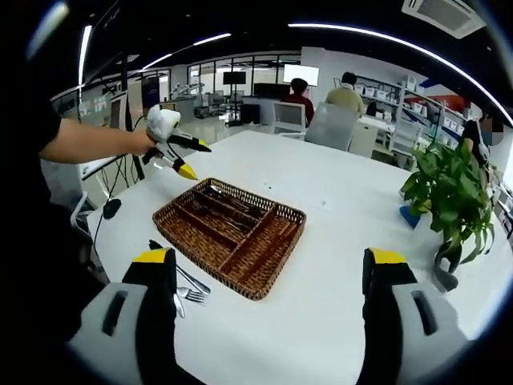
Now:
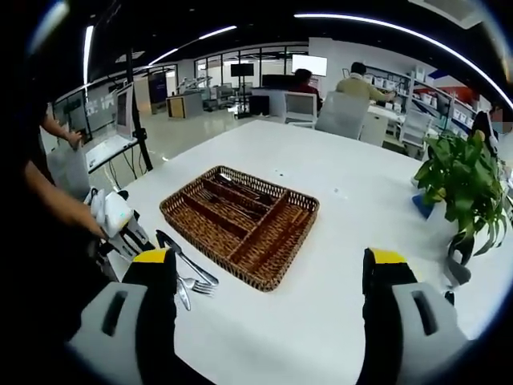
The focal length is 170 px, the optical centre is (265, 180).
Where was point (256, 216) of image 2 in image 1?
[246, 228]
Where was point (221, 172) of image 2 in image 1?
[212, 185]
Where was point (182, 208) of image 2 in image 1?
[174, 219]
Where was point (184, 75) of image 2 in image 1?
[177, 81]
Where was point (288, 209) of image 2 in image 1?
[277, 222]
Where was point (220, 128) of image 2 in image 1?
[211, 135]
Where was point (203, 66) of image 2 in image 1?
[196, 72]
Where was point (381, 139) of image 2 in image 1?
[371, 148]
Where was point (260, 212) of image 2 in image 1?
[249, 225]
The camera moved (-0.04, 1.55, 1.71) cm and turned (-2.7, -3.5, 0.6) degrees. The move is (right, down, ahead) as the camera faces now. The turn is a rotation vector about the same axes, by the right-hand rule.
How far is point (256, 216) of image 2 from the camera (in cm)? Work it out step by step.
Match in image 1: (246, 228)
Lens distortion: small
With the camera's turn undone = (246, 228) rotated by (2.7, 3.5, -0.6) degrees = (257, 219)
Shift in y = 219 − 216 = 3 px, too small to triangulate
Depth ≈ 43.0 cm
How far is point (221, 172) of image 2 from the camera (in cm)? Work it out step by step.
Match in image 1: (212, 185)
Lens distortion: small
With the camera's turn undone = (212, 185) rotated by (2.7, 3.5, -0.6) degrees = (223, 177)
Shift in y = 177 − 172 = 5 px, too small to triangulate
Depth ≈ 57.0 cm
